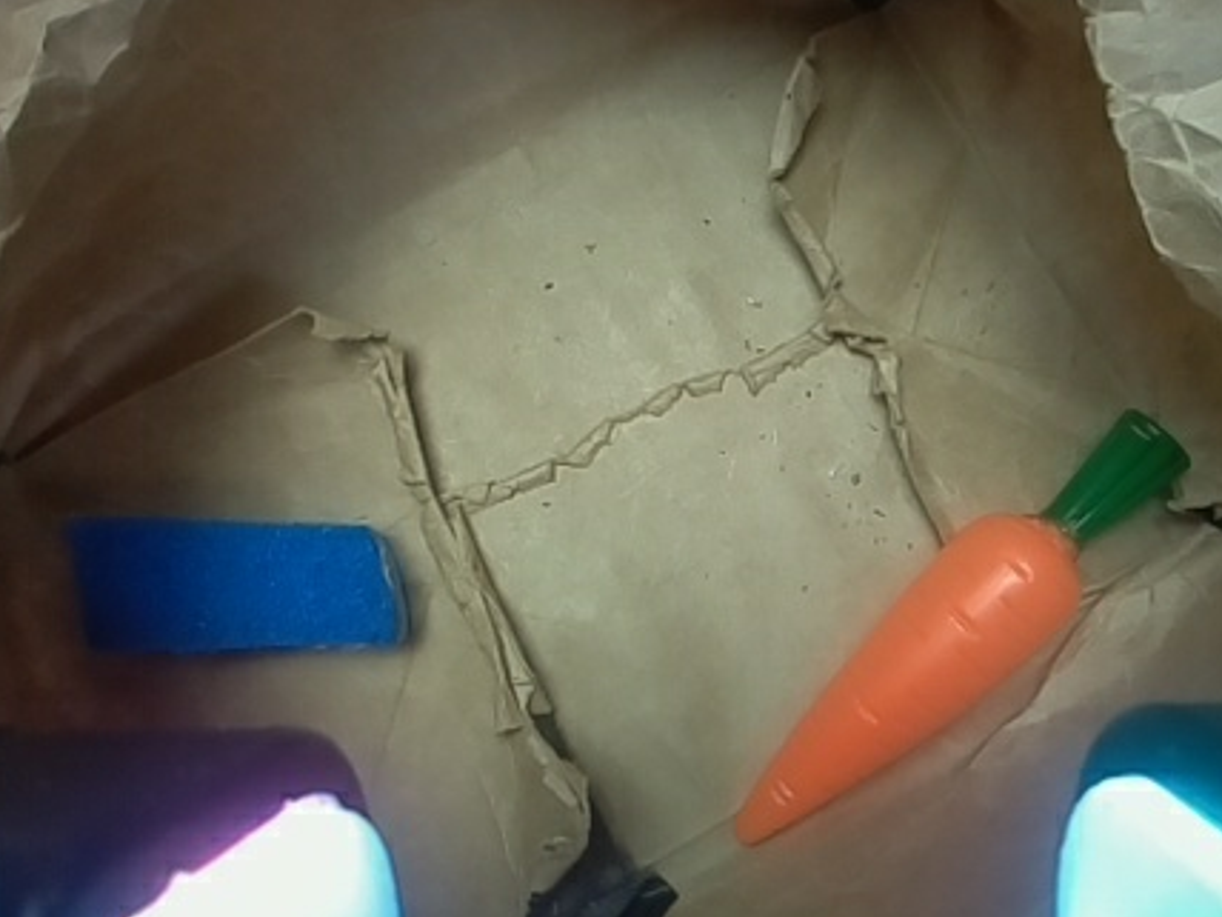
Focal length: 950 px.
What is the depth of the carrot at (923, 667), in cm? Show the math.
Actual size ~ 12.9 cm
Opposite edges: (749, 842), (1163, 428)
Size in pixels = sqrt((1163 - 749)**2 + (842 - 428)**2) = 585 px
Distance = focal length * actual size / size in pixels = 950 * 12.9 / 585 = 20.9 cm
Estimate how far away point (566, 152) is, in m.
0.23
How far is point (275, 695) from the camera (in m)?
0.21
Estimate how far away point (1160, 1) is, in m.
0.13
